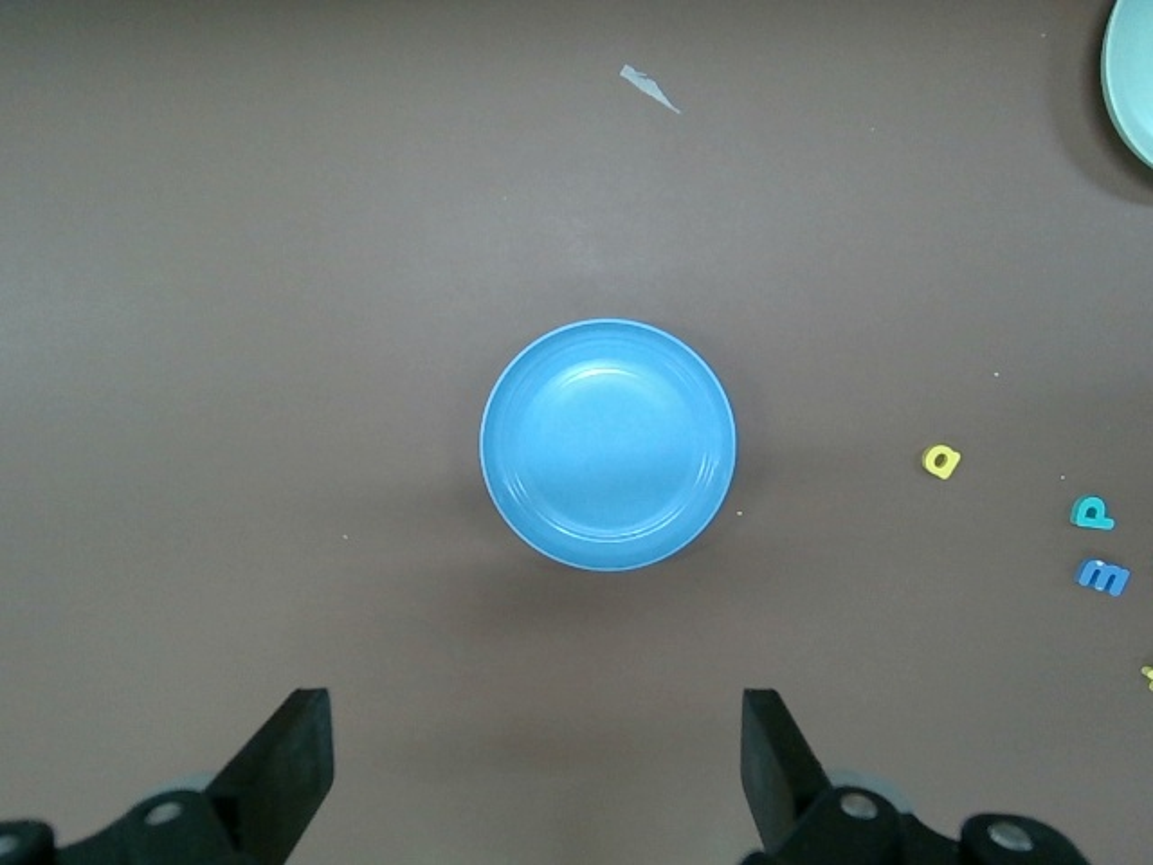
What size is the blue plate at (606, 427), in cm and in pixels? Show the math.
True span ~ 19.8 cm
Edges: (494, 388), (721, 501)
Apparent span = sqrt((721 - 494)**2 + (501 - 388)**2) = 254 px
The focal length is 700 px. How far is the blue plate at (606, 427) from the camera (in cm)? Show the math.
Depth = focal length * true span / apparent span = 700 * 19.8 / 254 = 54.6 cm
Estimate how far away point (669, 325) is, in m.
0.55
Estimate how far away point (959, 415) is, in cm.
55.7
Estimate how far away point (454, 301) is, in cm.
55.3
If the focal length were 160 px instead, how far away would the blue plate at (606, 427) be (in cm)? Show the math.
Depth = focal length * true span / apparent span = 160 * 19.8 / 254 = 12.5 cm
